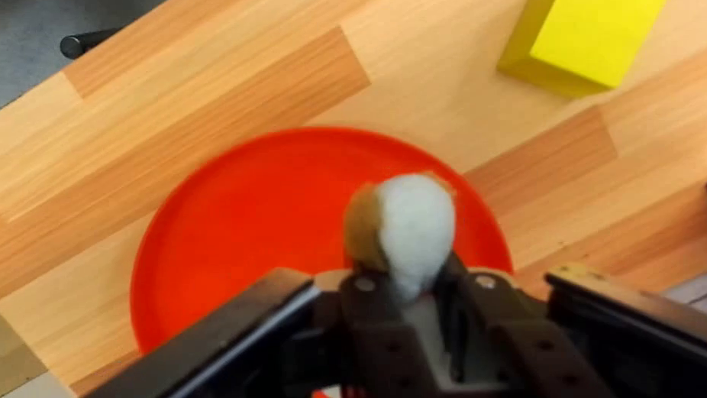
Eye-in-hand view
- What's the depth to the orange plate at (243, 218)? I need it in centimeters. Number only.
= 26.8
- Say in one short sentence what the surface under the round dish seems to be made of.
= It seems to be made of wood, or a wood-look laminate.
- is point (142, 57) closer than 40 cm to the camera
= Yep.
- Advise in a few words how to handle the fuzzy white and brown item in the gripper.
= Grip it gently; it looks soft.
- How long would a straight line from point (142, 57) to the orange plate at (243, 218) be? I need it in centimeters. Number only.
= 8.7
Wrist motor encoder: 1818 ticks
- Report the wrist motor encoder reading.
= 1818 ticks
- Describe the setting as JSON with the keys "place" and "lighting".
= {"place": "indoor tabletop", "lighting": "bright"}
